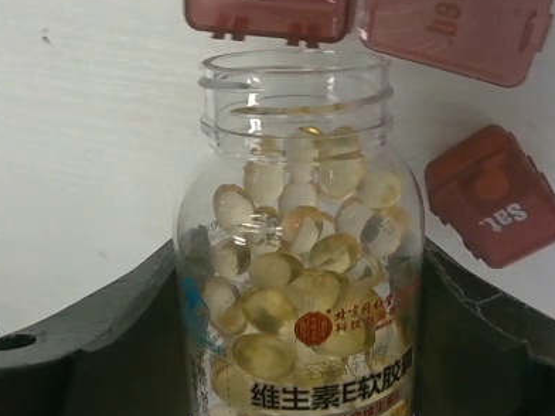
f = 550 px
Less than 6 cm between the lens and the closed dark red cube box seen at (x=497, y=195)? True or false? False
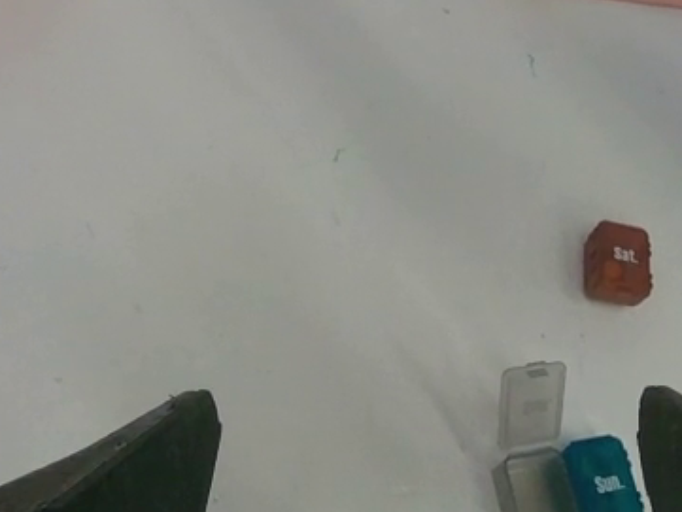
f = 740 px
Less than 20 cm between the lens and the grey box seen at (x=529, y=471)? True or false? False
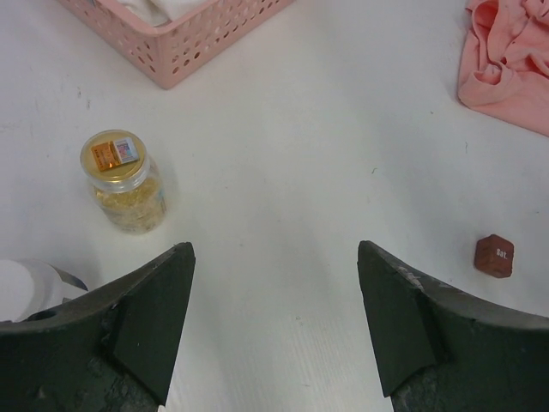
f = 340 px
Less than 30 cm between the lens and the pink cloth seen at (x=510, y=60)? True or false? False
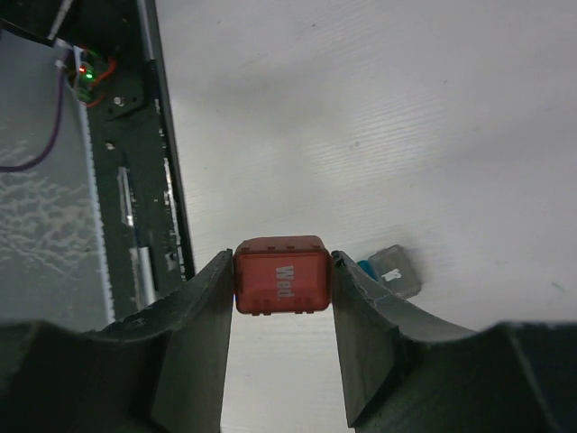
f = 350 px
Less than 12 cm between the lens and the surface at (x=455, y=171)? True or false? False
